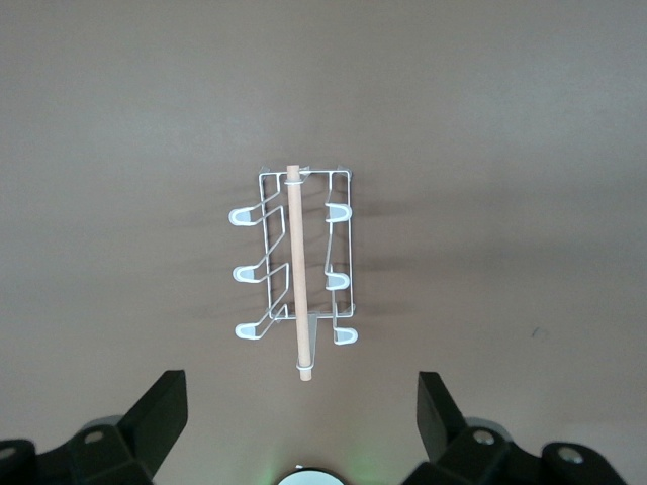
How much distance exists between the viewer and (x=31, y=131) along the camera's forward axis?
57.5 centimetres

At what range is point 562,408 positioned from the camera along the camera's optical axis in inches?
26.13

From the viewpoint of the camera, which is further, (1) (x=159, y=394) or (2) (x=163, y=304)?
(2) (x=163, y=304)

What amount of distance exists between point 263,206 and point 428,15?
351 millimetres

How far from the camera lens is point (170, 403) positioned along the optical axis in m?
0.14

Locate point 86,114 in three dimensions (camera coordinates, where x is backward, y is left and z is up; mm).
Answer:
(-569, 352, 194)

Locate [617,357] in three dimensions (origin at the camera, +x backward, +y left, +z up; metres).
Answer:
(-0.640, -0.479, -0.182)

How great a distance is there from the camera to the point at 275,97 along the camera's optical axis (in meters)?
0.56

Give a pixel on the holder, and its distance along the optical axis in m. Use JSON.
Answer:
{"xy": [339, 282], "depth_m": 0.452}

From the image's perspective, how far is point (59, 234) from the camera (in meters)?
0.61

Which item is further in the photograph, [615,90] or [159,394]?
[615,90]

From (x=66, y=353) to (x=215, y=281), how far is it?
293 mm

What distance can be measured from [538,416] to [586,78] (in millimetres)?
544

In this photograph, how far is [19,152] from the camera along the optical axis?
0.58 m

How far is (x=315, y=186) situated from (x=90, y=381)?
51.2 centimetres

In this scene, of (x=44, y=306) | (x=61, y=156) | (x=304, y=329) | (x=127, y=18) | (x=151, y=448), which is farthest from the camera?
(x=44, y=306)

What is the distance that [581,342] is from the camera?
63.6 cm

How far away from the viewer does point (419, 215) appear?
594 millimetres
